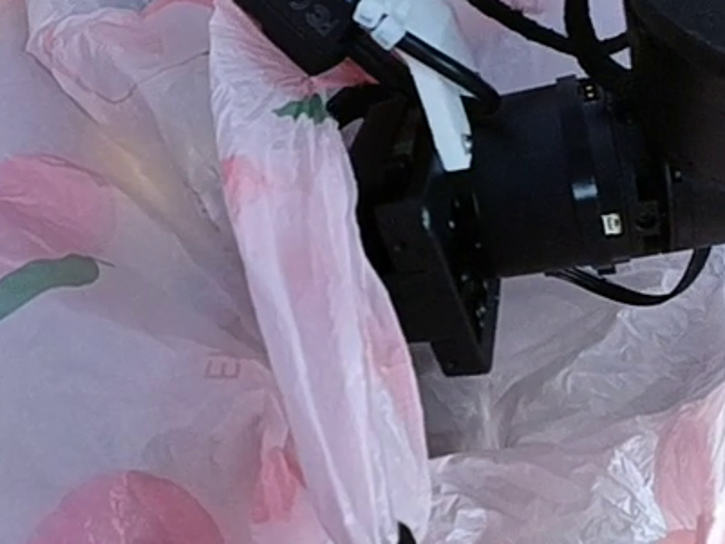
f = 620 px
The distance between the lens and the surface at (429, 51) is 15cm.
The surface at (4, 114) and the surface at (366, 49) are 12cm apart.
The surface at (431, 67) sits 15cm from the camera.
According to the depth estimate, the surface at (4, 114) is 17cm from the camera.
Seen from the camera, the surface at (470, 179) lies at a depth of 17cm.
